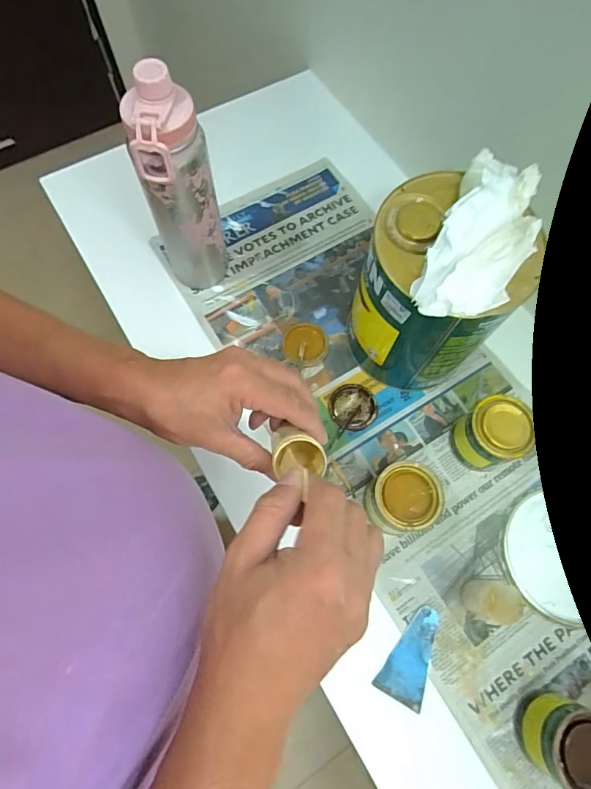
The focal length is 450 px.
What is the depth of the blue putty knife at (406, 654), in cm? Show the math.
Opposite edges: (435, 611), (383, 693)
Real span across the line of sight ≈ 10.5 cm
Span in the image = √((435 - 383)² + (693 - 611)²) = 97 px
Distance from the camera = focal length × real span / span in the image = 450 × 10.5 / 97 = 48.7 cm
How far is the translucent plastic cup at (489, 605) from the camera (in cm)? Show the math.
Opposite edges: (462, 602), (524, 602)
Real span across the line of sight ≈ 6.5 cm
Span in the image = 524 - 462 = 62 px
Distance from the camera = focal length × real span / span in the image = 450 × 6.5 / 62 = 47.2 cm
